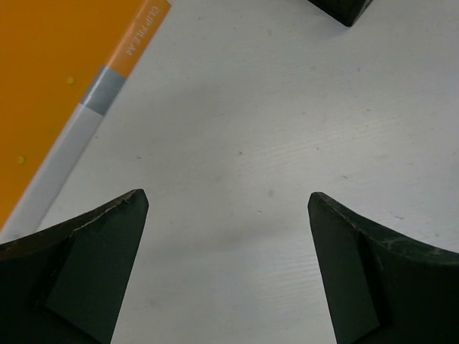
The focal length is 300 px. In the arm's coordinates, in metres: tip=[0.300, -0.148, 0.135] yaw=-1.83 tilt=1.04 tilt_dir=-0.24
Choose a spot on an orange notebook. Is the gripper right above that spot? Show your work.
Orange notebook: at (74, 36)
Spot straight below the gripper: (237, 204)
Gap right in the picture ~ -0.156 m
Gap up in the picture ~ 0.160 m
Picture right, in the arm's axes = (cos(yaw), sin(yaw)) = (cos(-1.83), sin(-1.83)) = (-0.256, -0.967)
Picture up, in the arm's axes = (-sin(yaw), cos(yaw)) = (0.967, -0.256)
Move = gap right * picture right + gap up * picture up = -0.156 * (-0.256, -0.967) + 0.160 * (0.967, -0.256) = (0.195, 0.110) m
Goal = tip + move = (0.300, -0.148) + (0.195, 0.110) = (0.495, -0.038) m
Length of the move = sqrt(0.195**2 + 0.110**2) = 0.224 m
Lined up (within 0.02 m)? 0.224 >= 0.02, so no
